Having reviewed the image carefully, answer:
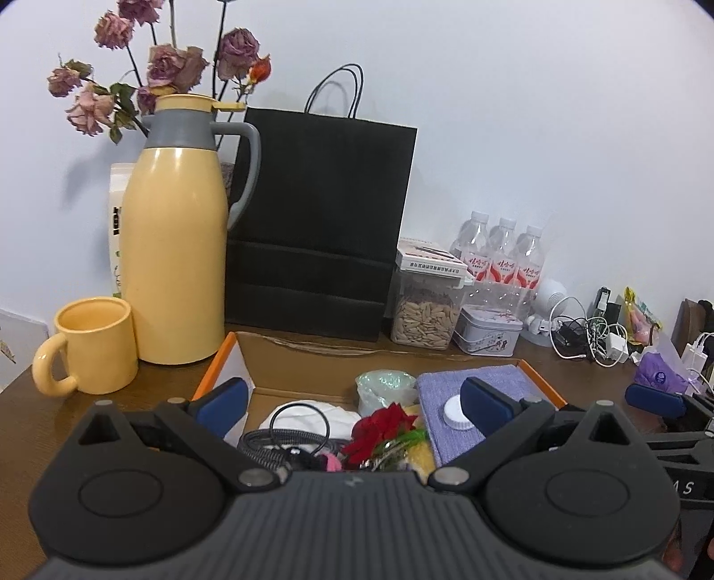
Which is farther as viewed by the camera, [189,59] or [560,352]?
[560,352]

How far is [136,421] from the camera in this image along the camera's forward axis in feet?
0.255

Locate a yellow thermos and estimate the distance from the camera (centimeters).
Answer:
(178, 249), 31.9 centimeters

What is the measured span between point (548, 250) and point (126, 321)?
0.744 metres

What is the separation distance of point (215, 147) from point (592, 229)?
0.762 metres

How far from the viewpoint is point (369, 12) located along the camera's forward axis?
44.3 cm

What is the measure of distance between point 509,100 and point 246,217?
534 mm

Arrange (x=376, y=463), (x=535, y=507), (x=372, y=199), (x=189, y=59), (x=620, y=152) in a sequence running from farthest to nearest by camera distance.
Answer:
(x=620, y=152)
(x=372, y=199)
(x=189, y=59)
(x=376, y=463)
(x=535, y=507)

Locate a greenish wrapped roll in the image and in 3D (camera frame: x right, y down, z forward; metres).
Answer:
(383, 388), at (0.027, 0.085, 0.305)

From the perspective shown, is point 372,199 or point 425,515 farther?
point 372,199

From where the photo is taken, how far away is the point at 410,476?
0.197ft

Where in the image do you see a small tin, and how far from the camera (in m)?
[488, 330], 0.516 m

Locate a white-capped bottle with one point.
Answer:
[454, 408]

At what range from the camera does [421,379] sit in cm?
28.2

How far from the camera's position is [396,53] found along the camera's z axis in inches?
18.78

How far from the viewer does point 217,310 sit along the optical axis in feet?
1.278

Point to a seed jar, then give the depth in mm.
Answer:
[425,307], 500 mm

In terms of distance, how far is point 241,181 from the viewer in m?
0.444

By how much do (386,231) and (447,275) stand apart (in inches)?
4.19

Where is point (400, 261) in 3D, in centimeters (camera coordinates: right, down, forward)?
(6.2, -4.9, 44.8)

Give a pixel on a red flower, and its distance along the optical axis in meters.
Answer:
(383, 423), 0.206 meters

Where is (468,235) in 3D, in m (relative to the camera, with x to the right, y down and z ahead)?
(0.210, -0.114, 0.582)

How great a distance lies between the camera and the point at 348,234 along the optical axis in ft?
1.549
